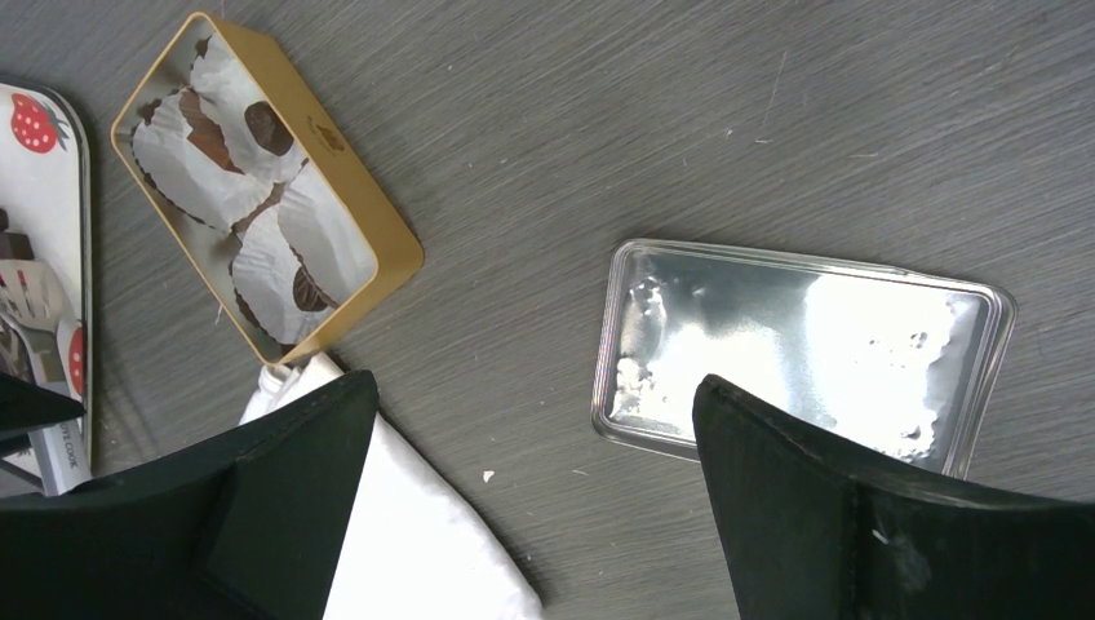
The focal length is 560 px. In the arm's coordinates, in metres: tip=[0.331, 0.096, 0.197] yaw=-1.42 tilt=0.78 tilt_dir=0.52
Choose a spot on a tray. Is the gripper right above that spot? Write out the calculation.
Tray: at (864, 342)
Going straight down, the gripper lands at: (640, 301)
Error right in the image ~ 0.118 m
Error up in the image ~ -0.017 m
Image right, in the arm's axes = (cos(yaw), sin(yaw)) = (cos(-1.42), sin(-1.42)) = (0.150, -0.989)
Image up, in the arm's axes = (-sin(yaw), cos(yaw)) = (0.989, 0.150)
Move = error right * image right + error up * image up = 0.118 * (0.150, -0.989) + (-0.017) * (0.989, 0.150) = (0.001, -0.119) m
Goal = tip + move = (0.331, 0.096) + (0.001, -0.119) = (0.332, -0.023) m
Distance to move = sqrt(0.001**2 + (-0.119)**2) = 0.119 m
Lined up (within 0.02 m)? 0.119 >= 0.02, so no
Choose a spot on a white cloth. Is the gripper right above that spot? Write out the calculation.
White cloth: at (428, 568)
Going straight down, the gripper lands at: (640, 301)
Error right in the image ~ -0.136 m
Error up in the image ~ -0.188 m
Image right, in the arm's axes = (cos(yaw), sin(yaw)) = (cos(-1.42), sin(-1.42)) = (0.150, -0.989)
Image up, in the arm's axes = (-sin(yaw), cos(yaw)) = (0.989, 0.150)
Move = error right * image right + error up * image up = -0.136 * (0.150, -0.989) + (-0.188) * (0.989, 0.150) = (-0.206, 0.106) m
Goal = tip + move = (0.331, 0.096) + (-0.206, 0.106) = (0.125, 0.202) m
Distance to move = sqrt((-0.206)**2 + 0.106**2) = 0.232 m
Lined up (within 0.02 m)? 0.232 >= 0.02, so no
